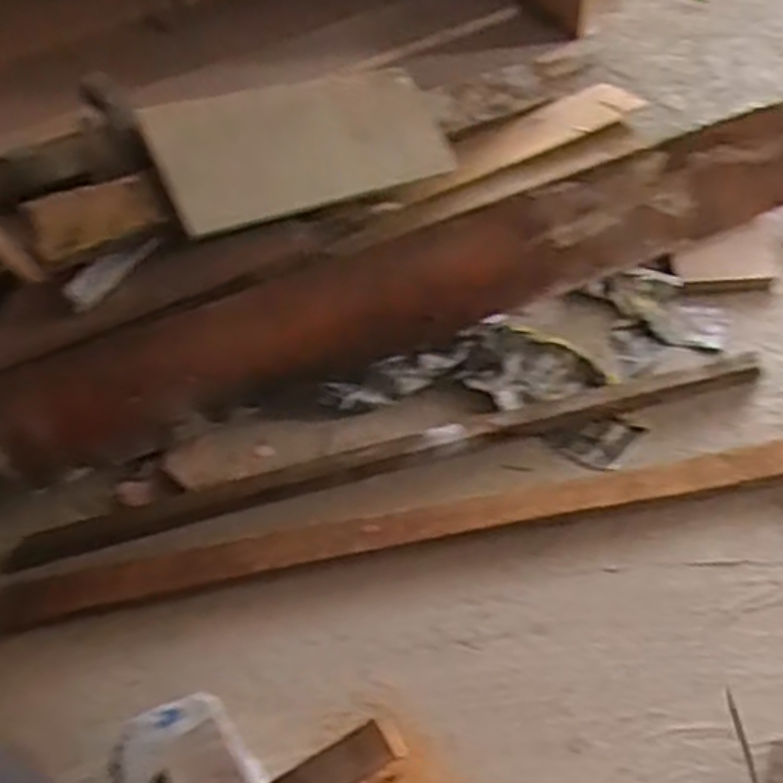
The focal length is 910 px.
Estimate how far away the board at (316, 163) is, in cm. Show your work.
Edges: (159, 176), (432, 108)
True size ~ 31.3 cm
Size in the image = sqrt((432 - 159)**2 + (176 - 108)**2) = 281 px
Depth = focal length * true size / size in the image = 910 * 31.3 / 281 = 101.4 cm
